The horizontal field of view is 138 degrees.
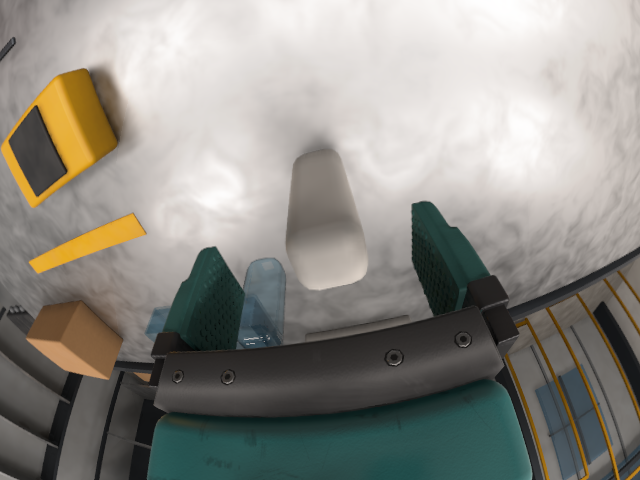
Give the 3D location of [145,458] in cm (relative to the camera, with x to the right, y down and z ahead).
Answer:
(-217.1, 271.8, 199.2)

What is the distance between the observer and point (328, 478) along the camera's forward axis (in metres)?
0.038

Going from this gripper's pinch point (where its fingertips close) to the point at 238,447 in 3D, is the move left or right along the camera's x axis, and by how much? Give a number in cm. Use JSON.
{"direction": "left", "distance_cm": 1.8}

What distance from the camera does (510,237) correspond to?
1.160 feet

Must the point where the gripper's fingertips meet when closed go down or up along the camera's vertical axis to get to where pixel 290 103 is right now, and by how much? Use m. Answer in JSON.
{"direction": "up", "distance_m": 0.138}

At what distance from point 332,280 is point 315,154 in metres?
0.133

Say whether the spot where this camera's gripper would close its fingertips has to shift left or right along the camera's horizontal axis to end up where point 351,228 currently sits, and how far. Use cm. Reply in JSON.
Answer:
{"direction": "right", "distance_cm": 1.9}

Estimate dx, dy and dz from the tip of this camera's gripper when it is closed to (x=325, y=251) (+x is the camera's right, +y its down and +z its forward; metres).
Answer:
(0.004, 0.000, 0.021)

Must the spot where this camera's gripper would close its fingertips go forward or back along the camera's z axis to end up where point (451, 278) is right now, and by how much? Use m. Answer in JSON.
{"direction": "back", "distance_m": 0.051}

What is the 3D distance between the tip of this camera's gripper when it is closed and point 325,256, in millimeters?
23

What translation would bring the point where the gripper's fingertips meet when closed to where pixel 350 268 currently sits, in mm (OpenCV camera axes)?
(20, 10, 30)

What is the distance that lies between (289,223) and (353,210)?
0.138ft

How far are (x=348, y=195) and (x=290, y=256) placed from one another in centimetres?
6.0

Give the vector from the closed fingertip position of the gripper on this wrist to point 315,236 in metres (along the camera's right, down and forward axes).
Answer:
(-0.002, -0.009, 0.021)

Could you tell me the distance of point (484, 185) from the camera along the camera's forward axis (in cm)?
29.4

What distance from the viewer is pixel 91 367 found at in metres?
0.384

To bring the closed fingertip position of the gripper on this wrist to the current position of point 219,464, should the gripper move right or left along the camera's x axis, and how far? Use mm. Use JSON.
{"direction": "left", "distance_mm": 22}

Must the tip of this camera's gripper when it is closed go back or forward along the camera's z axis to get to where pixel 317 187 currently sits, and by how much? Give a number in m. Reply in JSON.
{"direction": "forward", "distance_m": 0.060}

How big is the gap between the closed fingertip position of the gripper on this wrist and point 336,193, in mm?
63

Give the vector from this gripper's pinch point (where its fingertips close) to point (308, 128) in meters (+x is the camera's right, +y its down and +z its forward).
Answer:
(-0.010, -0.118, 0.117)
